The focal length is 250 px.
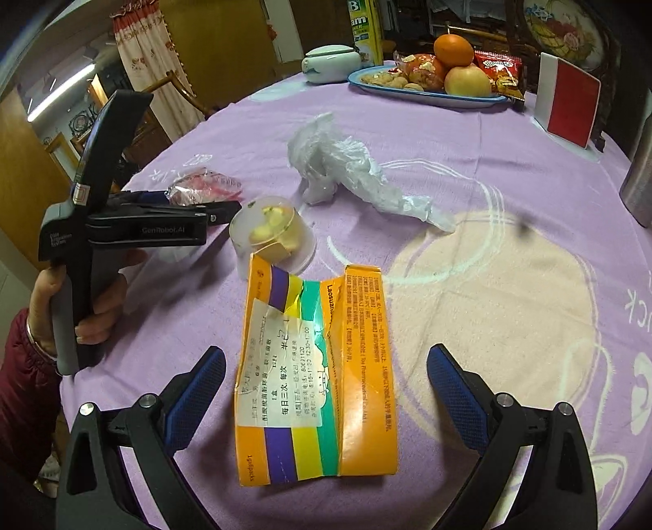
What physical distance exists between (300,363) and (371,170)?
121mm

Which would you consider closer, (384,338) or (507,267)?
(384,338)

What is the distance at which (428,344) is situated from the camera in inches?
4.54

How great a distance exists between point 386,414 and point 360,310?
0.162 ft

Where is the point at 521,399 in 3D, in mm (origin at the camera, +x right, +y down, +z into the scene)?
(97, 61, 87)

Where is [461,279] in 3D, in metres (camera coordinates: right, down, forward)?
(0.077, 0.001, 0.131)

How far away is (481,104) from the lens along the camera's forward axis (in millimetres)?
264

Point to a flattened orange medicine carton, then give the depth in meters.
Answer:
[318, 383], 0.111 meters

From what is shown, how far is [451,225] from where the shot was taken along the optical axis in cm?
15.3

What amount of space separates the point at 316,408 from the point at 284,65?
258.5 cm

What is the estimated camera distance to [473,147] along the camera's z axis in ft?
0.677

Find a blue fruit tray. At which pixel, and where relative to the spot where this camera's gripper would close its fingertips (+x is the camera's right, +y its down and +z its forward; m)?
(428, 96), offset (0.143, -0.298, 0.141)

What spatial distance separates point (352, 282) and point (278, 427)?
7.8 cm

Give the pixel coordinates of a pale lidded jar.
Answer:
(332, 63)

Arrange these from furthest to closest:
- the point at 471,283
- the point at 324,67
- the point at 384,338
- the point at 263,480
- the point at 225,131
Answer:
the point at 324,67 > the point at 225,131 > the point at 471,283 > the point at 384,338 > the point at 263,480

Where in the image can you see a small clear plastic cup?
(273, 232)

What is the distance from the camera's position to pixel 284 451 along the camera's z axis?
0.084 meters

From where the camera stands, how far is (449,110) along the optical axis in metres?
0.271

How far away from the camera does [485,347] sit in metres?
0.107

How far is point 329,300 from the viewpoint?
0.135 metres

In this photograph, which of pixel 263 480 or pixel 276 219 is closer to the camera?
pixel 263 480

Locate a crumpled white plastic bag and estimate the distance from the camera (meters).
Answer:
(346, 171), 0.149 meters
